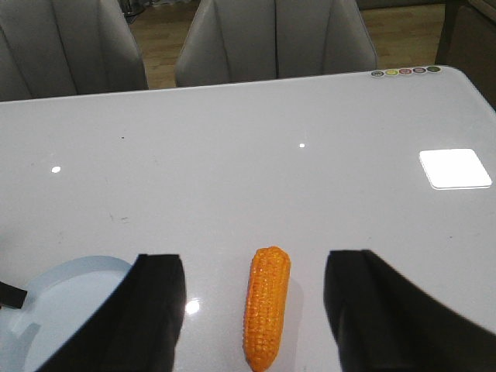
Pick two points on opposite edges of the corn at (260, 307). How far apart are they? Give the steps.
Physical size ≈ 3.9 cm
Edge pixels: (246, 306), (283, 311)
Size in the image = √((283 − 246)² + (311 − 306)²) = 37 px
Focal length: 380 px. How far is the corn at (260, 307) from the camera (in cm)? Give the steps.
Distance = focal length × physical size ÷ size in the image = 380 × 3.9 ÷ 37 = 40.1 cm
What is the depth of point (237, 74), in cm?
99.9
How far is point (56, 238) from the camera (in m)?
0.554
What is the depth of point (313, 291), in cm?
44.7
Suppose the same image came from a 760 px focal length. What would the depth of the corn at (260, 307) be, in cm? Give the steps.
Distance = focal length × physical size ÷ size in the image = 760 × 3.9 ÷ 37 = 80.1 cm
